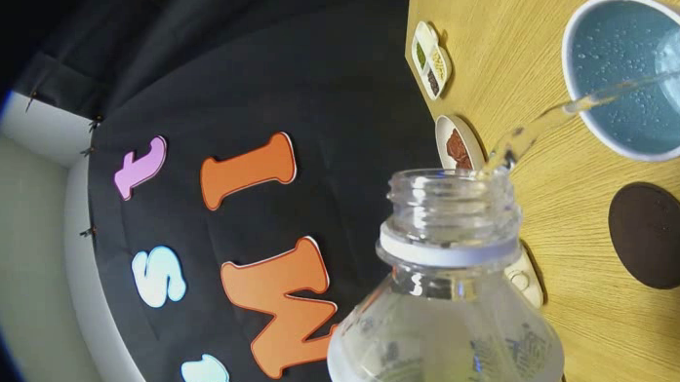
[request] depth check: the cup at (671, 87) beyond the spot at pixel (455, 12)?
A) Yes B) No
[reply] B) No
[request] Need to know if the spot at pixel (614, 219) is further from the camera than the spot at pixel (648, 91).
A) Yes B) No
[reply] A) Yes
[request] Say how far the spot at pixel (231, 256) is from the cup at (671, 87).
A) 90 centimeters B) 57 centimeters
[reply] A) 90 centimeters
